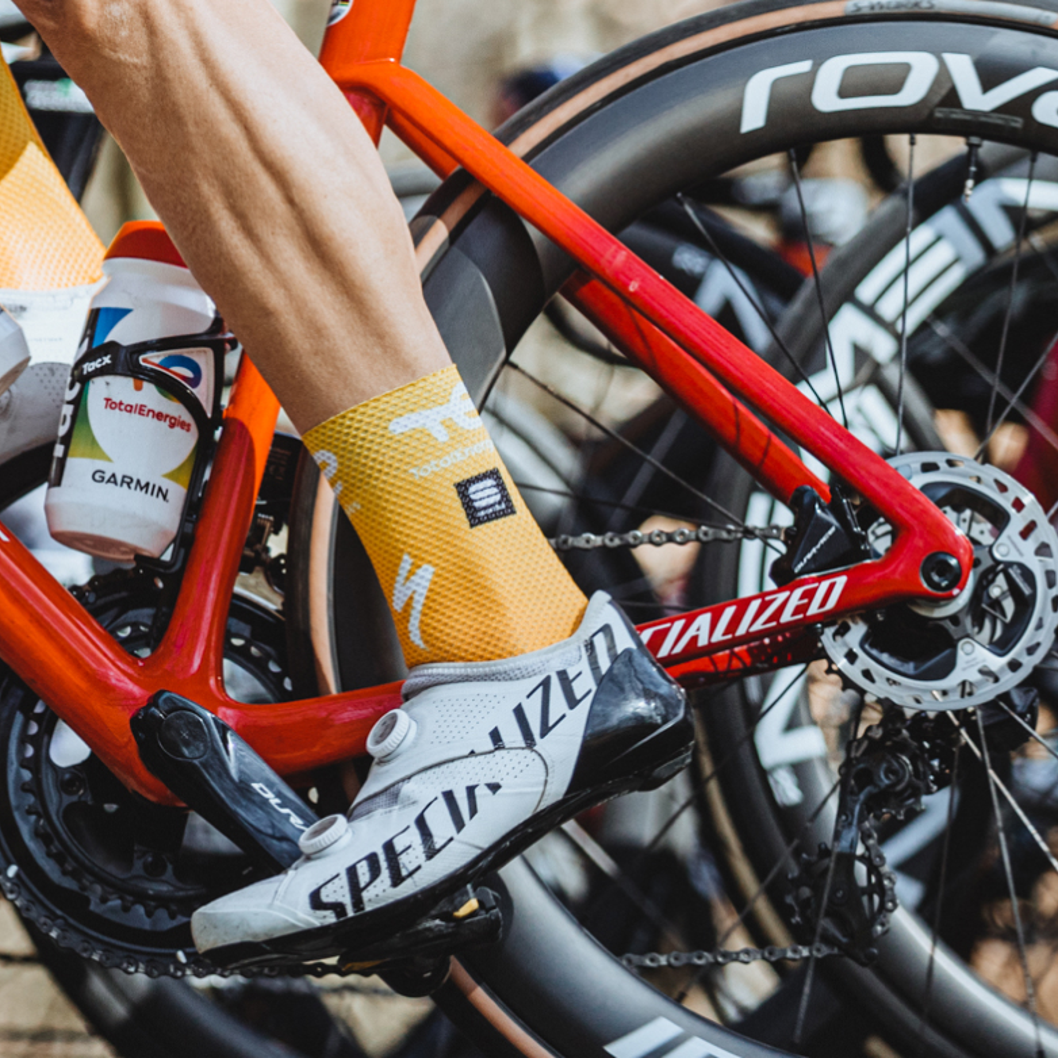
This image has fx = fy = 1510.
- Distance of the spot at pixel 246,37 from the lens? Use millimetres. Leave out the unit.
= 734
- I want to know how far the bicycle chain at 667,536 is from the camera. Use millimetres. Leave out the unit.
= 917
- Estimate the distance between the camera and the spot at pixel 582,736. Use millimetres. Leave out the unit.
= 743
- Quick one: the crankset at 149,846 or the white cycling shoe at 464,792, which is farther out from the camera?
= crankset
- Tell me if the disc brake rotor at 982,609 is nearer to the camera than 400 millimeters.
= no
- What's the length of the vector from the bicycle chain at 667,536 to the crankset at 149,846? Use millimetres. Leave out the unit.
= 356
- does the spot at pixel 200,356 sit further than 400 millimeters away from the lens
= yes
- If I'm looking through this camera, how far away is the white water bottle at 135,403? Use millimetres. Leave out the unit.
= 837
